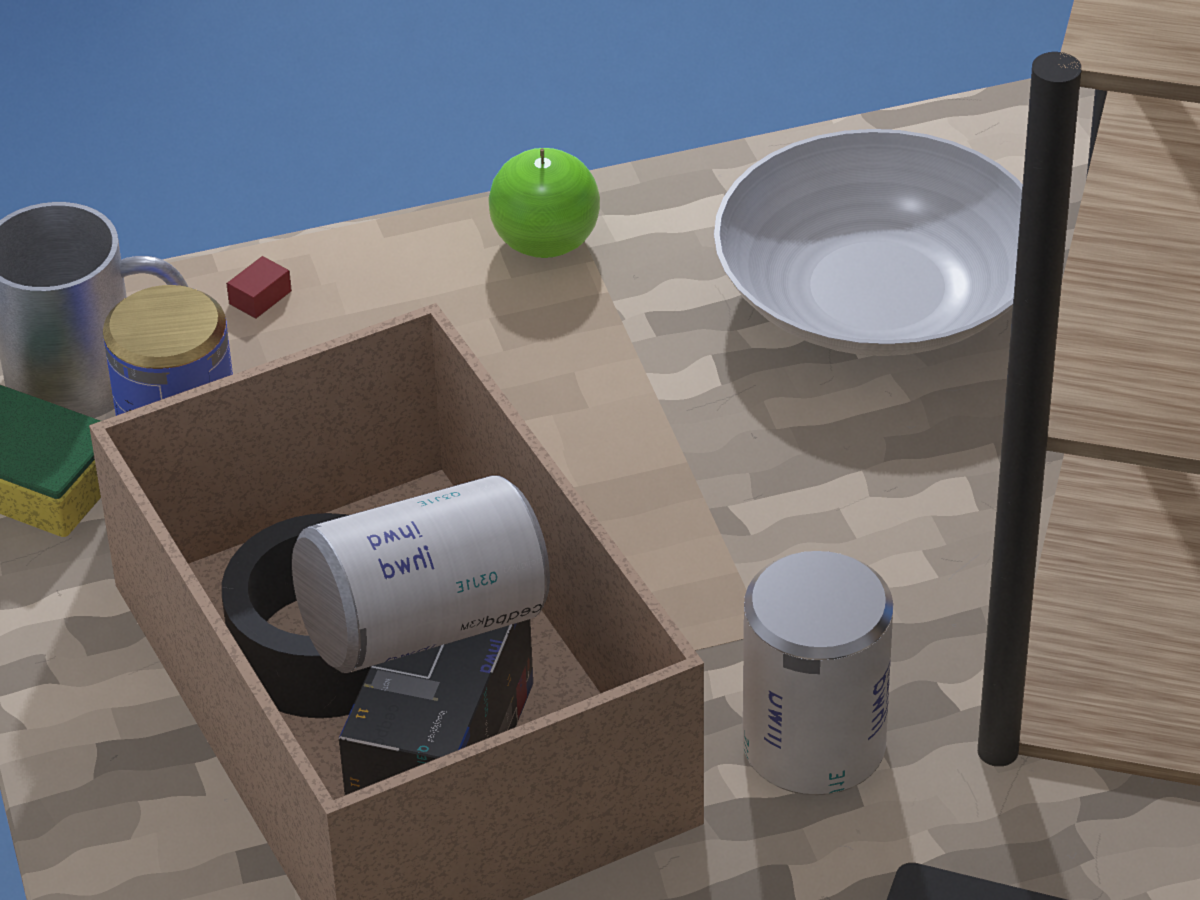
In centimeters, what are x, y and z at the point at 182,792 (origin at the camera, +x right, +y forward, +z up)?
(-21.4, 182.1, -17.6)

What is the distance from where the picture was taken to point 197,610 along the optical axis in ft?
5.767

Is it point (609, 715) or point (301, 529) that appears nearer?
point (609, 715)

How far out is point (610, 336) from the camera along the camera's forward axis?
2.066m

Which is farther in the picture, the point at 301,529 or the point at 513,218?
the point at 513,218

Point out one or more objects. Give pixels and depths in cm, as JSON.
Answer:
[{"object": "bowl", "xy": [873, 240], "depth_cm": 211.8}, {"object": "can", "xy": [420, 573], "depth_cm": 172.1}]

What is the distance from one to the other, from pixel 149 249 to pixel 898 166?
130.0 cm

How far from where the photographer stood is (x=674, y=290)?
2095mm

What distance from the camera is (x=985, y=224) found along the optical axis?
82.83 inches

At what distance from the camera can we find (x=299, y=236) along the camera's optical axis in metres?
2.137

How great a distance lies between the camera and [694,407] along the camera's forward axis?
6.633ft

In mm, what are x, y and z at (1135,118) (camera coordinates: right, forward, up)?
(278, 1843, 172)

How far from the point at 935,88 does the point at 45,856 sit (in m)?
1.838

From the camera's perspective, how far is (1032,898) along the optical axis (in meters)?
1.744

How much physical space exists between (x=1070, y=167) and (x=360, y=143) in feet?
6.224

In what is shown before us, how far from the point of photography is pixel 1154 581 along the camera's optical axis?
1.902 metres

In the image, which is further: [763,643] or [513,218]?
[513,218]

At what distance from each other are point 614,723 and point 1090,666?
291 mm
